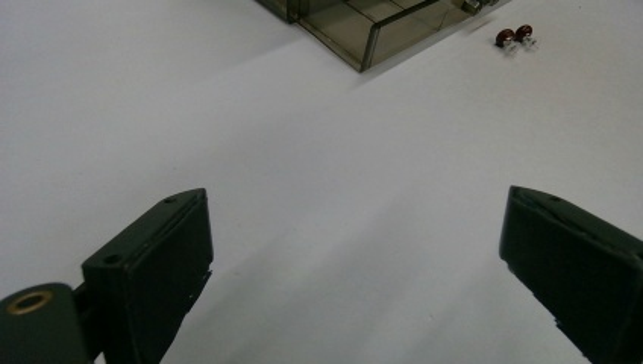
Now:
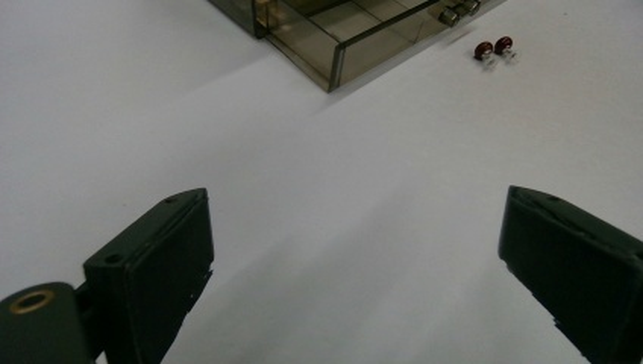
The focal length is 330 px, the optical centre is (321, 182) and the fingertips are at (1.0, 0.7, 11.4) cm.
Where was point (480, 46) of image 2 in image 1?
[502, 33]
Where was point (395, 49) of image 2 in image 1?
[419, 35]
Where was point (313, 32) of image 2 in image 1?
[346, 15]
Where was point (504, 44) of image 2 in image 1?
[524, 32]
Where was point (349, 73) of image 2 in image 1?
[380, 54]
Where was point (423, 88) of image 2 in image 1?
[449, 71]
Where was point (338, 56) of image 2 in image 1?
[373, 36]
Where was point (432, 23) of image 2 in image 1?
[456, 11]
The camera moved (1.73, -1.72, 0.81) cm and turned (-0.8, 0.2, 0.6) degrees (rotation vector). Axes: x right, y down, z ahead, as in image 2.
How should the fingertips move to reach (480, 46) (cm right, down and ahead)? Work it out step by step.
Same point in image 1: (502, 33)
Lens distortion: small
With the camera's turn undone = (502, 33) rotated by (0.8, -0.2, -0.6) degrees = (500, 26)
Parallax in x = 500 - 480 = 20 px
Pixels from centre = 500 - 321 = 179 px
Depth = (focal length * move right - pixels from centre * move ahead) / parallax = (330 * 1.73 - 179 * 0.81) / 20 = (570.9 - 144.99) / 20 = 425.91 / 20 = 21.3 cm
Right of the camera = (x - centre x) * depth / focal length = (480 - 321) * 21.3 / 330 = 10.3 cm
Down from the camera = (y - centre y) * depth / focal length = (46 - 182) * 21.3 / 330 = -8.8 cm
Offset = (right, down, depth) - fingertips = (10.3, -8.8, 21.3) - (1.0, 0.7, 11.4) = (9.3, -9.5, 9.9) cm
If I closed now, would that point be between the fingertips? no
